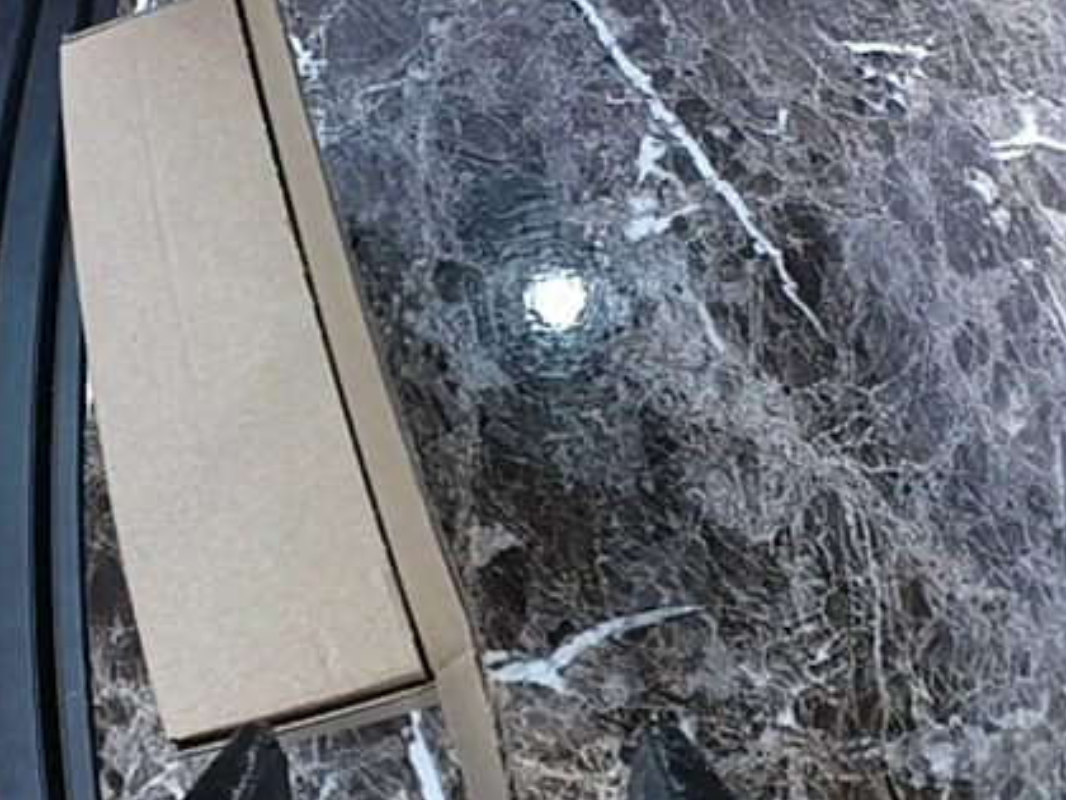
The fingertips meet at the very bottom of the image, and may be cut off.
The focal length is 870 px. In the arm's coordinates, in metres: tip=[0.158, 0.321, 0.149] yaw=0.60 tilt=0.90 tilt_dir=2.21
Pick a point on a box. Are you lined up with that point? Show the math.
Box: at (298, 608)
Spot straight below the gripper: (488, 738)
Error right in the picture ~ -0.030 m
Error up in the picture ~ 0.024 m
Picture right, in the arm's axes = (cos(yaw), sin(yaw)) = (cos(0.60), sin(0.60)) = (0.825, 0.565)
Picture up, in the arm's axes = (-sin(yaw), cos(yaw)) = (-0.565, 0.825)
Move = error right * picture right + error up * picture up = -0.030 * (0.825, 0.565) + 0.024 * (-0.565, 0.825) = (-0.038, 0.003) m
Target = tip + move = (0.158, 0.321) + (-0.038, 0.003) = (0.120, 0.324) m
Distance to move = sqrt((-0.038)**2 + 0.003**2) = 0.038 m
Lined up (within 0.02 m)? 0.038 >= 0.02, so no
